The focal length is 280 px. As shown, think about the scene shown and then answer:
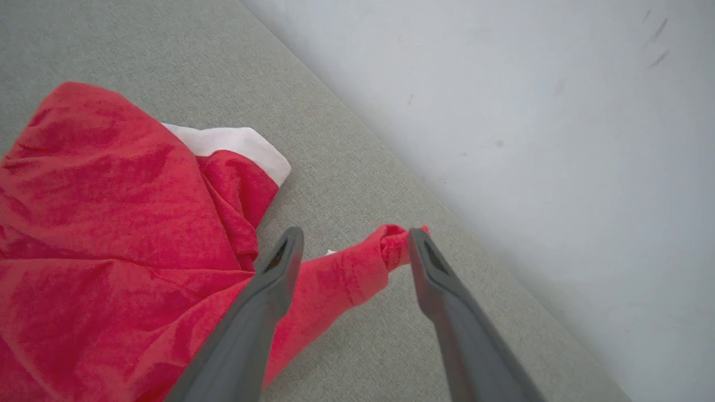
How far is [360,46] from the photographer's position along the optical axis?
371 millimetres

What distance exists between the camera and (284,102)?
328mm

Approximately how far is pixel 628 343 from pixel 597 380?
0.140 meters

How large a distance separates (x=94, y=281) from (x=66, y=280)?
0.046ft

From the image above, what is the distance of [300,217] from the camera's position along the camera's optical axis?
0.876 feet

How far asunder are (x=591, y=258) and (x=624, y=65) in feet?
0.810

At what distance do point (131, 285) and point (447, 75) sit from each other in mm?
353

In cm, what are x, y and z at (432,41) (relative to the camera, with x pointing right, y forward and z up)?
(8.5, 30.6, 17.8)

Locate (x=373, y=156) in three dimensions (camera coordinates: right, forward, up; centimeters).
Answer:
(2.1, 34.1, 5.4)

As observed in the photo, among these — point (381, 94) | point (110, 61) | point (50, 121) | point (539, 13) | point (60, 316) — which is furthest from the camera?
point (381, 94)

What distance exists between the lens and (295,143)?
30.6cm

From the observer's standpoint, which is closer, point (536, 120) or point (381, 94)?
point (536, 120)

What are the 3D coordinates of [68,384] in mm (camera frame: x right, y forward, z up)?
(-167, 148, -107)

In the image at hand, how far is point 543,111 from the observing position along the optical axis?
279 mm

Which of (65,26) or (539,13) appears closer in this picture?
(539,13)

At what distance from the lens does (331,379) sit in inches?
8.57

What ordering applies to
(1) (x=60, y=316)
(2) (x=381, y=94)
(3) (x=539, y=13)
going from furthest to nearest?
(2) (x=381, y=94) > (3) (x=539, y=13) > (1) (x=60, y=316)

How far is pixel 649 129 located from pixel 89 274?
44.2 cm

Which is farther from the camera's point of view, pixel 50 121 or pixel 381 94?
pixel 381 94

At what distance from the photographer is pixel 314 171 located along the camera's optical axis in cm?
29.7

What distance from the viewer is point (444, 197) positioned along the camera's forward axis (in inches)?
17.73

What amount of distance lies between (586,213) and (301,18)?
462 mm

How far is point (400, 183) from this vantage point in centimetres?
33.7
